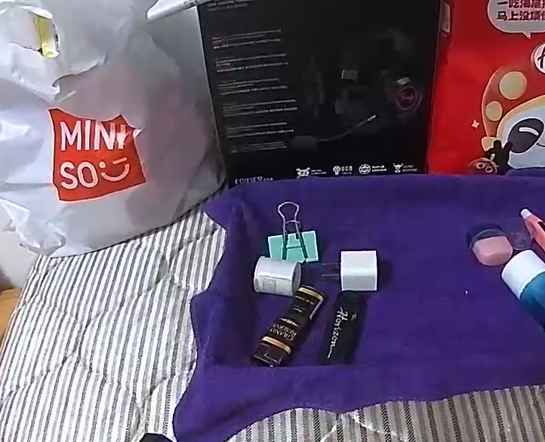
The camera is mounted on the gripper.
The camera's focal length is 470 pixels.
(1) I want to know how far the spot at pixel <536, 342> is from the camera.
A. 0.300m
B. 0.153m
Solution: A
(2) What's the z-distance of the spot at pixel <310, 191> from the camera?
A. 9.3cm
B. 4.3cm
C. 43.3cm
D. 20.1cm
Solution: C
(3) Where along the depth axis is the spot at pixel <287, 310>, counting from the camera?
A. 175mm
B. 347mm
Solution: B
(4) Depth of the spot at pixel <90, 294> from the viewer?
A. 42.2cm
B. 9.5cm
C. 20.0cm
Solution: A
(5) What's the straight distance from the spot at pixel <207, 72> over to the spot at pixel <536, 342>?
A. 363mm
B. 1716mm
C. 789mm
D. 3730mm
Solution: A
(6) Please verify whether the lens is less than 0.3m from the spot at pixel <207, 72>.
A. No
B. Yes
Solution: A
